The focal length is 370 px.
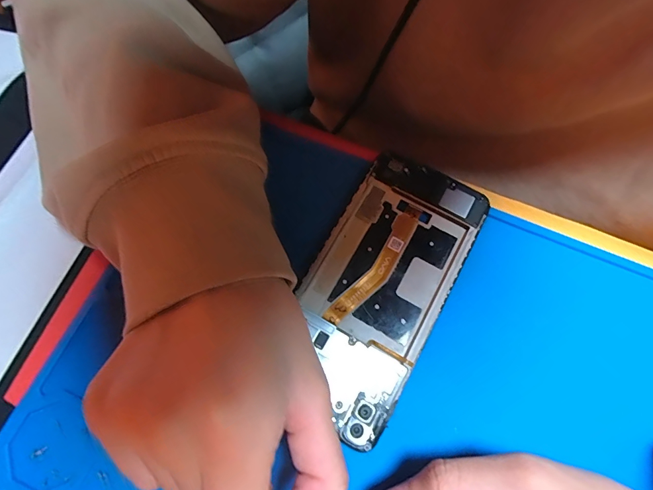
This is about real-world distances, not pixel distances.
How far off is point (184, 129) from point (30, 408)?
15.5cm

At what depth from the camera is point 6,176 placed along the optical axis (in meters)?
0.22

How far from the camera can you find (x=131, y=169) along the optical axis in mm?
156

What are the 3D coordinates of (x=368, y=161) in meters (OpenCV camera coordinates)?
(0.026, -0.051, 0.226)

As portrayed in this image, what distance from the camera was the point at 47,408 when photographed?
0.18 metres

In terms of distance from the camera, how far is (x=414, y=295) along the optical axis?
19.7 cm

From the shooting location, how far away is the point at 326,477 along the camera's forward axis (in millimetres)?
127

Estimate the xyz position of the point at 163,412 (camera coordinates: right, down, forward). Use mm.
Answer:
(-43, 44, 98)

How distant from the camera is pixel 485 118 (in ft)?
0.93

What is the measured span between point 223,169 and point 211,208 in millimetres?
19

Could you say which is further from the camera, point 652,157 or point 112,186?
point 652,157

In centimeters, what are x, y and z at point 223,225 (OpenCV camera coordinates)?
(-4.5, -0.9, 16.3)

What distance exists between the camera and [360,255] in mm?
204

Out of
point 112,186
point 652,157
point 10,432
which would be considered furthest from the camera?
point 652,157

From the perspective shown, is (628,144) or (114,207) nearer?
(114,207)

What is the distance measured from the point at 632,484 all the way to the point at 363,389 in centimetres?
12.9

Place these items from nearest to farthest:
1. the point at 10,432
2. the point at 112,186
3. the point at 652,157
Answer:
the point at 112,186 → the point at 10,432 → the point at 652,157

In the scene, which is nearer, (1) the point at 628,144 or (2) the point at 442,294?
(2) the point at 442,294

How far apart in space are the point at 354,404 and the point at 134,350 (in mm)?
103

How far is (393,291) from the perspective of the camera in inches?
7.84

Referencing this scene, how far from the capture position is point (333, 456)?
0.428 feet

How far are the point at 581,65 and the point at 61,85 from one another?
29.2cm
